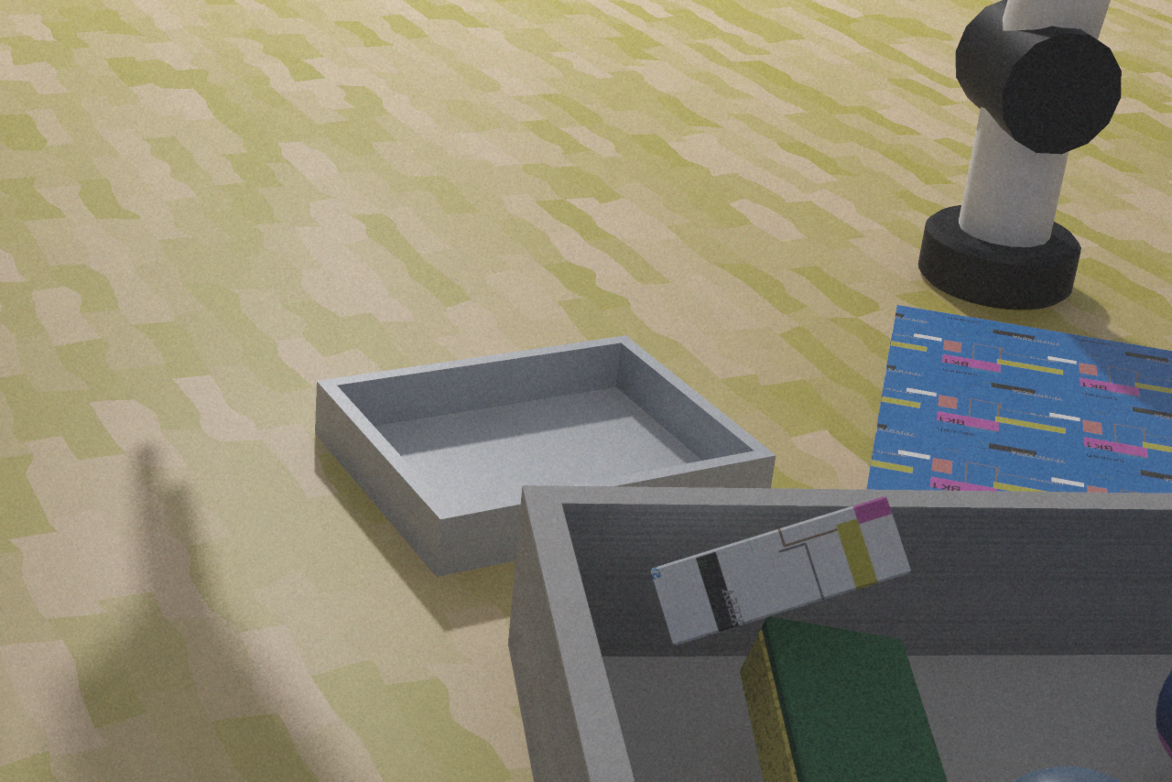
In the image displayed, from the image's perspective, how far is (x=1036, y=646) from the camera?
0.80 meters

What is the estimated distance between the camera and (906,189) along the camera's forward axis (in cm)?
133.8

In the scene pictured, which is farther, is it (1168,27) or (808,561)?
(1168,27)

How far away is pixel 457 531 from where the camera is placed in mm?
809

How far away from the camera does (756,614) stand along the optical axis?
645mm

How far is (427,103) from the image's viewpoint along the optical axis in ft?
4.63

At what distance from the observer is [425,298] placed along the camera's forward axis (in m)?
1.08

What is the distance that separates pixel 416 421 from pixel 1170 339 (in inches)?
19.04

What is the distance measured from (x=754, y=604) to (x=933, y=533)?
0.473 ft

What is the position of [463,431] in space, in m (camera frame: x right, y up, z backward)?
(-0.061, -0.020, -0.932)

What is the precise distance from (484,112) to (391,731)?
772 millimetres

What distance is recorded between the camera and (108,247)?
1106 millimetres

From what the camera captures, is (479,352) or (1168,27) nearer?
(479,352)

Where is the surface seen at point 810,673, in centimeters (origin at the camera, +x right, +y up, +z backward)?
(8.0, -10.0, -66.2)

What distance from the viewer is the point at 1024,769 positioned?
72.3 cm

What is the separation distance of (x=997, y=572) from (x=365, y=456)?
29.1cm

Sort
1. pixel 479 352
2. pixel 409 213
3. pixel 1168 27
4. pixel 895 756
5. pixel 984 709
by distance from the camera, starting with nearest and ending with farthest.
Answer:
pixel 895 756 → pixel 984 709 → pixel 479 352 → pixel 409 213 → pixel 1168 27
